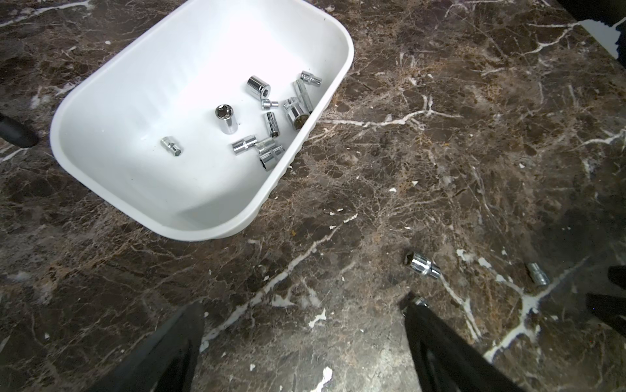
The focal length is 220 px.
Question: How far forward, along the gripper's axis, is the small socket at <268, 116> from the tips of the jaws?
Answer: 7.5 in

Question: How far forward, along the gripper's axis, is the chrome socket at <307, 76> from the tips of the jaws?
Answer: 9.2 in

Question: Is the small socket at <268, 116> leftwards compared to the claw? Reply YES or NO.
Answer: YES

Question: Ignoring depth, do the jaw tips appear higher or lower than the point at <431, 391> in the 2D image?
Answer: higher

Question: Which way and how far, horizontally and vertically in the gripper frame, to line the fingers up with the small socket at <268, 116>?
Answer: 1.7 in left, 1.8 in up

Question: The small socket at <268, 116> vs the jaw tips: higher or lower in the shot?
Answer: higher

